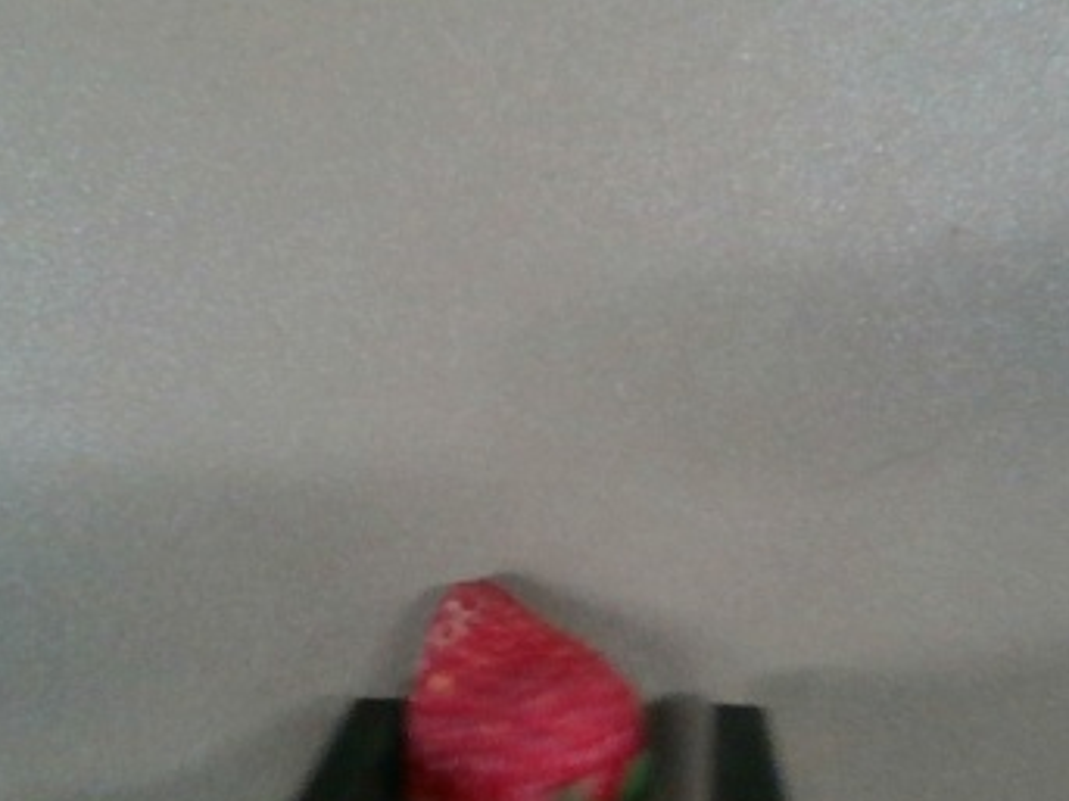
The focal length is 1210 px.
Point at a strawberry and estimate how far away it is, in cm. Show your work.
Pixel: (531, 768)
Endpoints: (406, 732), (646, 732)
Size in the image = 646 - 406 = 240 px
Real size ≈ 2.9 cm
Depth = focal length × real size / size in the image = 1210 × 2.9 / 240 = 14.6 cm
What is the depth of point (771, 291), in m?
0.165
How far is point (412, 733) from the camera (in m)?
0.146
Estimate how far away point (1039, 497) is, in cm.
16.9
